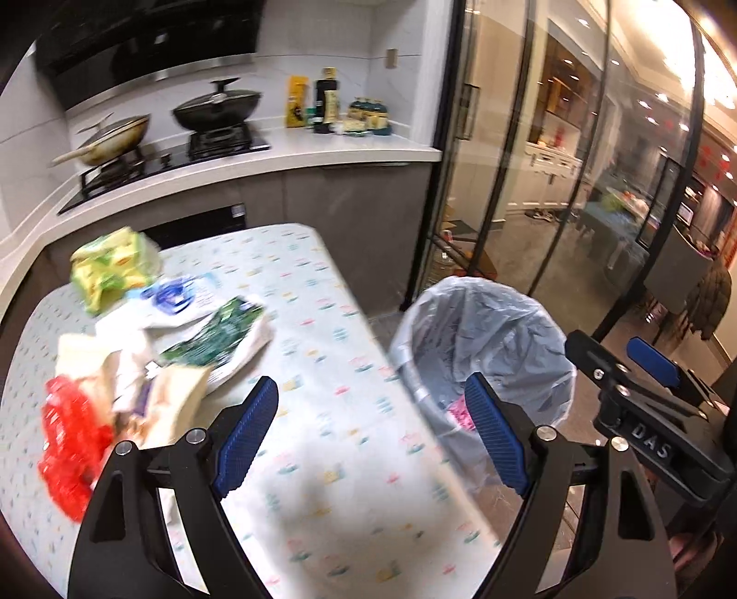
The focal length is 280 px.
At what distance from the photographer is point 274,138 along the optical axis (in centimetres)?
84.2

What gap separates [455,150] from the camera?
0.87 meters

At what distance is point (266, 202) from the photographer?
72.5 cm

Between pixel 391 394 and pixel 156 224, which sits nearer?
pixel 391 394

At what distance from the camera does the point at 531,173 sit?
2.062 ft

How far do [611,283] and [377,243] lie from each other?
774 mm

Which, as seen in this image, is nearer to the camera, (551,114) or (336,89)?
(551,114)

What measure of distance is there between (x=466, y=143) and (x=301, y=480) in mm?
996

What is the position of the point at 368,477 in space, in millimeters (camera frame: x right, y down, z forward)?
(-1, 145, 200)

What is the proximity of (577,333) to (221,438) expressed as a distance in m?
0.18

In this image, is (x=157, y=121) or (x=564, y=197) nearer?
(x=564, y=197)

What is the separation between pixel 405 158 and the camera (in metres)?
0.82

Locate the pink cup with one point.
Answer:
[456, 410]

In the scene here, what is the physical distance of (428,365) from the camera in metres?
0.52

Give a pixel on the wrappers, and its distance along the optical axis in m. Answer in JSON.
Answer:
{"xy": [207, 341], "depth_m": 0.255}

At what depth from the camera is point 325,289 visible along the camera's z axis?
367mm

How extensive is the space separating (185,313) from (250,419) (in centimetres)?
27.4

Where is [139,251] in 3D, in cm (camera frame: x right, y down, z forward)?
(-34.6, -7.2, 32.0)

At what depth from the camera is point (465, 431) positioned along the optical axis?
23.6 cm
